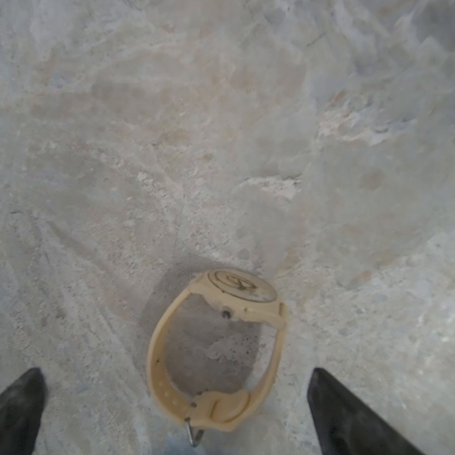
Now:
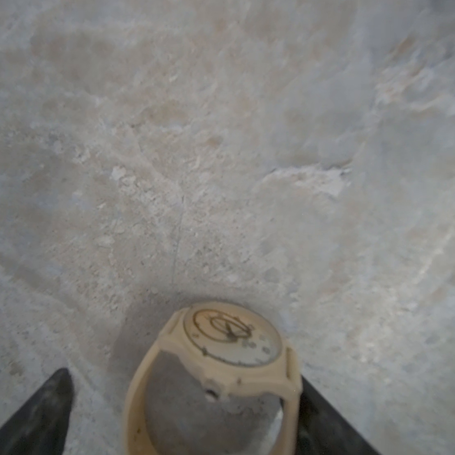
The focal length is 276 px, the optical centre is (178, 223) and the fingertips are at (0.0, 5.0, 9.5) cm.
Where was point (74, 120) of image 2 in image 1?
[115, 140]
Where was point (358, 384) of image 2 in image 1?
[305, 342]
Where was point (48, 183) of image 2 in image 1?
[95, 181]
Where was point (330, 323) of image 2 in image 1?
[285, 293]
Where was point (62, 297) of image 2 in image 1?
[97, 262]
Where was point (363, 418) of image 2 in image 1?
[309, 370]
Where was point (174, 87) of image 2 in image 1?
[182, 120]
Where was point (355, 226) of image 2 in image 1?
[304, 221]
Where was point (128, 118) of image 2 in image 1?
[151, 139]
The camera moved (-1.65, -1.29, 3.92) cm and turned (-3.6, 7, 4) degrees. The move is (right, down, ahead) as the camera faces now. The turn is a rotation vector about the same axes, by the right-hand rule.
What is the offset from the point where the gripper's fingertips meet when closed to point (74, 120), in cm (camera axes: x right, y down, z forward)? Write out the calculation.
In image 1: (115, 140)
Lens distortion: small
With the camera's turn undone = (115, 140) rotated by (3.6, -7, -4) degrees = (70, 123)
Parallax in x = 70 − 74 = -4 px, too small to triangulate
Depth ≈ 10.0 cm
Right of the camera ≈ -3.7 cm
Down from the camera ≈ -3.5 cm
Offset = (right, down, depth) − fingertips = (-3.7, -3.5, 10.0) − (0.0, 5.0, 9.5) = (-3.7, -8.5, 0.5) cm
Between the fingers? no
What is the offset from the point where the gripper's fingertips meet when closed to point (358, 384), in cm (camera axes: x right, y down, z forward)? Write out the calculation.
In image 1: (305, 342)
Lens distortion: small
With the camera's turn undone = (305, 342) rotated by (3.6, -7, -4) degrees = (270, 310)
Parallax in x = 270 − 358 = -88 px
Pixels from centre = 270 − 178 = 92 px
Depth = (focal length × move right − pixels from centre × move ahead) ÷ parallax = (276 × (-1.65) − 92 × 3.92) ÷ (-88) = (-455.4 − 360.64) ÷ (-88) = -816.04 ÷ (-88) = 9.3 cm
Right of the camera ≈ 6.1 cm
Down from the camera ≈ 5.1 cm
Offset = (right, down, depth) − fingertips = (6.1, 5.1, 9.3) − (0.0, 5.0, 9.5) = (6.1, 0.1, -0.2) cm
Between the fingers? no
